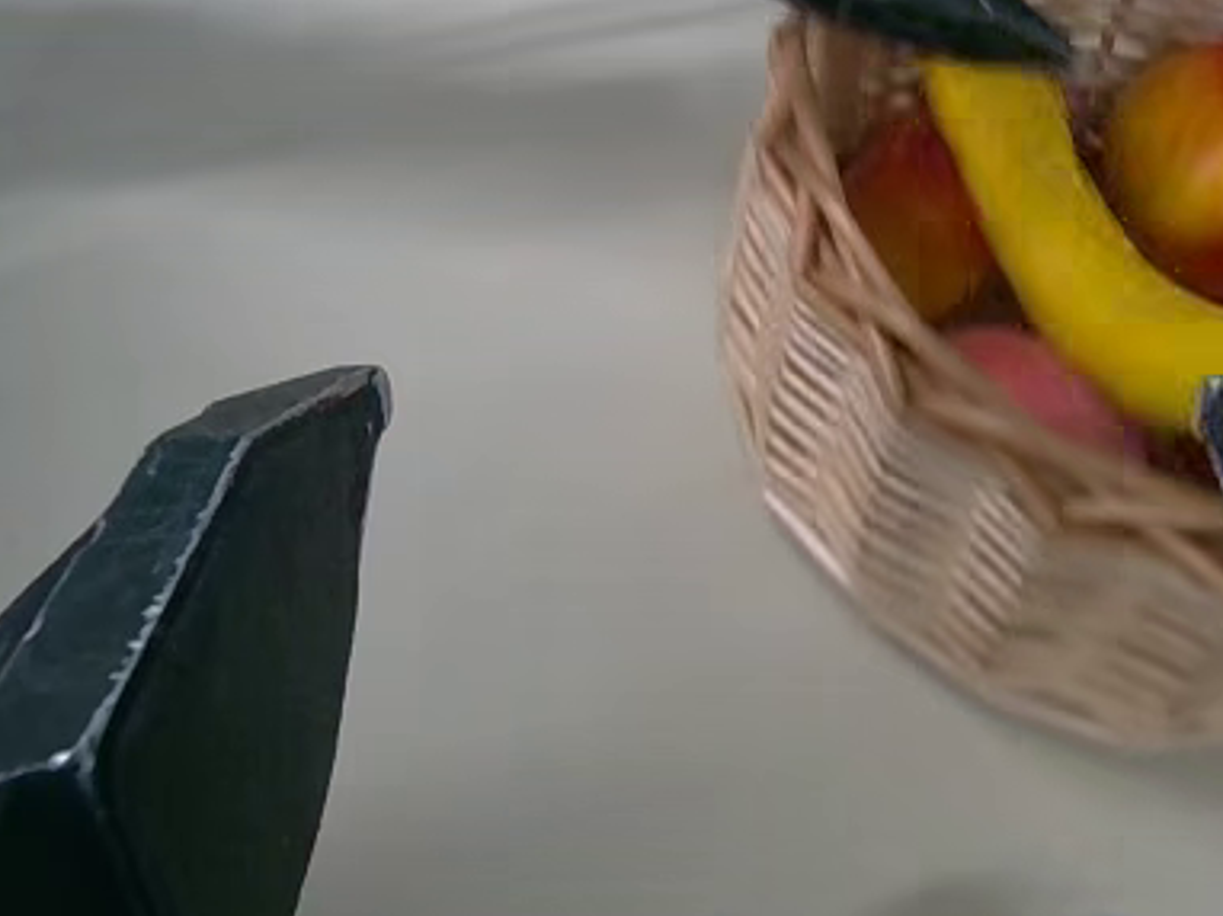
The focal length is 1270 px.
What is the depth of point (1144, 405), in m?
0.269
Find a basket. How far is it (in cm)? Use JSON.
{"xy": [1067, 578], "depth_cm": 23.9}
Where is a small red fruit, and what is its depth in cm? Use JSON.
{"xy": [901, 184], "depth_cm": 31.8}
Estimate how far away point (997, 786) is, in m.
0.282
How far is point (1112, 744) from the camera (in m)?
0.288
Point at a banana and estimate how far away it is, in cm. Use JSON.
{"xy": [1109, 312], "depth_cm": 27.1}
